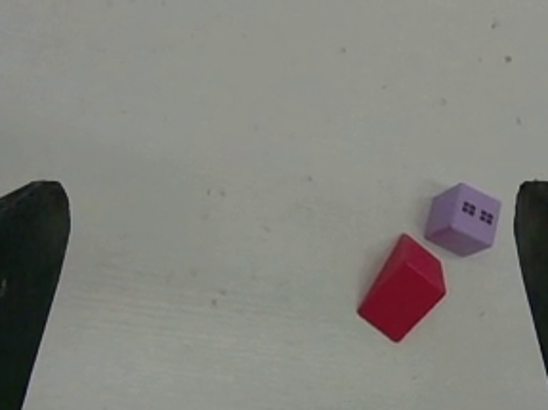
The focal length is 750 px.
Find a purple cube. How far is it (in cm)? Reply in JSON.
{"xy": [463, 218], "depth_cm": 42.4}
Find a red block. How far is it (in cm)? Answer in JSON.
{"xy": [409, 285], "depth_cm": 40.0}
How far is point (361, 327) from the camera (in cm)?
40.5
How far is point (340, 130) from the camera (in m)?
0.448
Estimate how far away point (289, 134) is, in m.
0.434
